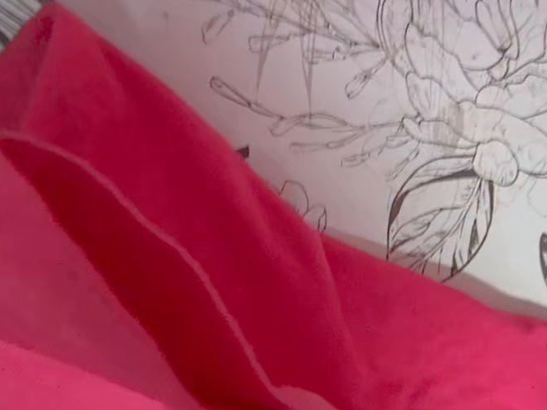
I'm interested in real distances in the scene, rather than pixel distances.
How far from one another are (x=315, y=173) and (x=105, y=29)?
0.313 ft

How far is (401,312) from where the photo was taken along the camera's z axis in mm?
222

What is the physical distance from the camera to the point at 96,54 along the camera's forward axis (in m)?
0.200

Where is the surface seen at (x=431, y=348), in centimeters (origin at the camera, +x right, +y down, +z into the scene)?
(6.5, 5.4, 22.3)

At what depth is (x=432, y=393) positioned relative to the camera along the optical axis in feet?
0.739

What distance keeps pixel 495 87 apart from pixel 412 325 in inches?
4.14

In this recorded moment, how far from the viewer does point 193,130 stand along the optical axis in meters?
0.200

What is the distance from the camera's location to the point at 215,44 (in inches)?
8.62

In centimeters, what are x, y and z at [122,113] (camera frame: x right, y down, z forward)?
(-5.3, -3.1, 20.1)

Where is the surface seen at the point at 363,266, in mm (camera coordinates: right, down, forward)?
(36, 22, 221)

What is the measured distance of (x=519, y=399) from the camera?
22.9cm

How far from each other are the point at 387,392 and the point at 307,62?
5.05 inches

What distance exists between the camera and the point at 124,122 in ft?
0.662

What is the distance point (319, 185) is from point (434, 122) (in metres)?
0.057

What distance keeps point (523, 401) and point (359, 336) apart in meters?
0.077

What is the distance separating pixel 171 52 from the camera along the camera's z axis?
0.710 feet

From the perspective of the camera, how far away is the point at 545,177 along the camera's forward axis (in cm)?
24.2

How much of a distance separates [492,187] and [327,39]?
0.312 ft
